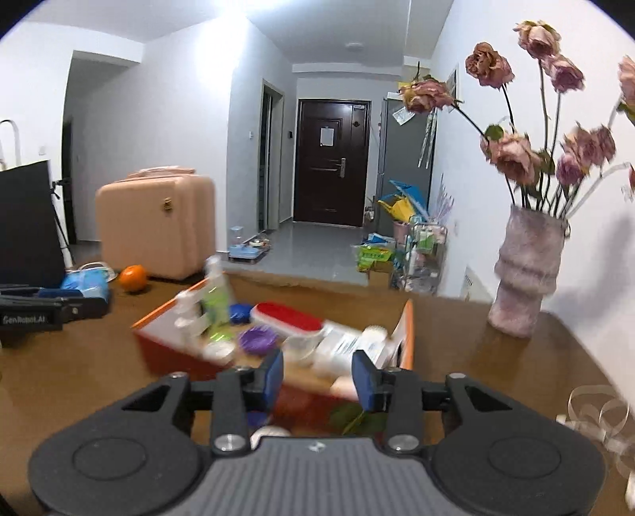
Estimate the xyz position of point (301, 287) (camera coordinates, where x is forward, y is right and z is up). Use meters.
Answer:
(0.481, -0.028, -0.001)

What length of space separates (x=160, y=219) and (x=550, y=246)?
29.95 inches

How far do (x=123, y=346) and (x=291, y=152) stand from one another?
4625mm

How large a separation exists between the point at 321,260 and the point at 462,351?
9.183ft

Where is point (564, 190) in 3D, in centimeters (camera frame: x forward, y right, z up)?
(33.2, 39.5, 15.5)

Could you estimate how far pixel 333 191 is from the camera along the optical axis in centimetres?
467.2

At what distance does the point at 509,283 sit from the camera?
1.512 ft

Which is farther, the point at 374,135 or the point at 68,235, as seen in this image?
the point at 374,135

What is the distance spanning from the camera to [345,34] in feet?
8.397

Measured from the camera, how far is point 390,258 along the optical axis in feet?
9.075

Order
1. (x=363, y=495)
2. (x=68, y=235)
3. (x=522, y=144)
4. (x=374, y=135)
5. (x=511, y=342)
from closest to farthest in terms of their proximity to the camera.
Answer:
(x=363, y=495)
(x=522, y=144)
(x=511, y=342)
(x=68, y=235)
(x=374, y=135)

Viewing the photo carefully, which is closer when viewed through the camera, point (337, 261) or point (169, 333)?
point (169, 333)

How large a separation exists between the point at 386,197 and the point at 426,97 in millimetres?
2540

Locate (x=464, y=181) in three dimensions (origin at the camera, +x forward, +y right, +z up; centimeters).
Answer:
(158.6, 90.1, 64.6)

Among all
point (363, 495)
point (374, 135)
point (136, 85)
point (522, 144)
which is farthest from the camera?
point (374, 135)

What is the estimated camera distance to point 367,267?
2841mm

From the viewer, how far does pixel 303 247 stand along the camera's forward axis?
362.7cm

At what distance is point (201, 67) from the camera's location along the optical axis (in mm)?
2225

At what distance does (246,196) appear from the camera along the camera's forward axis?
10.592 feet

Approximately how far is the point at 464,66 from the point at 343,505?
87.09 inches

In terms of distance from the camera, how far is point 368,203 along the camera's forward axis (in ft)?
15.225

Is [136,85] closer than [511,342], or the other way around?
[511,342]

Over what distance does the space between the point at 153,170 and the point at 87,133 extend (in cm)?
387.0
